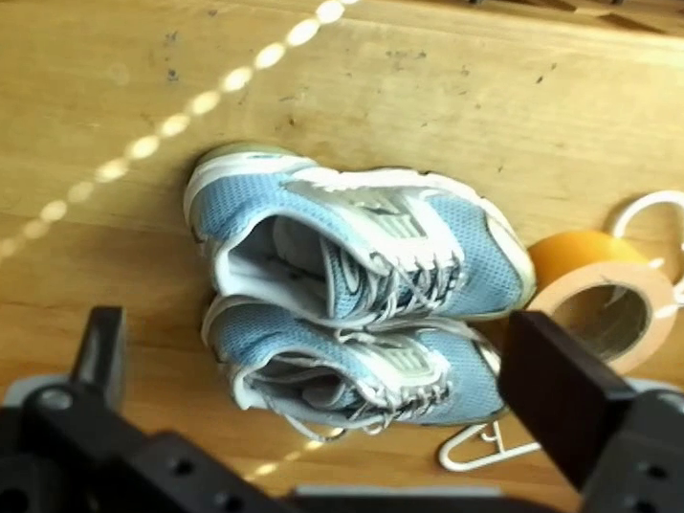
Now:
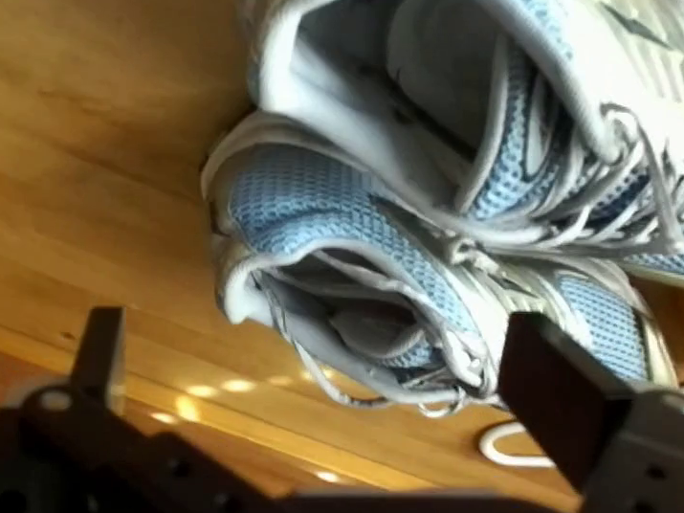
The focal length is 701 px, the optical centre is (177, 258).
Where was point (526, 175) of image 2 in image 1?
[352, 292]
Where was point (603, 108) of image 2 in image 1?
[371, 255]
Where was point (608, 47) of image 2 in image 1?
[368, 225]
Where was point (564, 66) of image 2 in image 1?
[346, 244]
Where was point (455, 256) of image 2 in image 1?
[340, 338]
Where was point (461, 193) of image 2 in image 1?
[327, 309]
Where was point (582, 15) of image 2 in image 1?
[350, 216]
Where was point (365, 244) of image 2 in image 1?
[298, 345]
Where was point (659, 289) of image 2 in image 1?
[486, 323]
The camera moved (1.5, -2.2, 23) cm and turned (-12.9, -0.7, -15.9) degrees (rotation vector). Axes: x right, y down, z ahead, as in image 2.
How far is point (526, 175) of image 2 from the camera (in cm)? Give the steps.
Match in image 1: (352, 292)
Lens distortion: small
Corrected for the turn = (352, 292) rotated by (12.9, 0.7, 15.9) degrees = (368, 184)
Disparity in x = 368 - 526 = -158 px
Pixels from centre = 368 - 177 = 191 px
Depth = (focal length * move right - pixels from centre * move ahead) / disparity = (701 * 1.5 - 191 * 23) / (-158) = (1051.5 - 4393) / (-158) = -3341.5 / (-158) = 21.1 cm
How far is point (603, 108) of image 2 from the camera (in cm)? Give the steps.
Match in image 1: (371, 255)
Lens distortion: small
Corrected for the turn = (371, 255) rotated by (12.9, 0.7, 15.9) degrees = (399, 153)
Disparity in x = 399 - 603 = -204 px
Pixels from centre = 399 - 177 = 222 px
Depth = (focal length * move right - pixels from centre * move ahead) / disparity = (701 * 1.5 - 222 * 23) / (-204) = (1051.5 - 5106) / (-204) = -4054.5 / (-204) = 19.9 cm
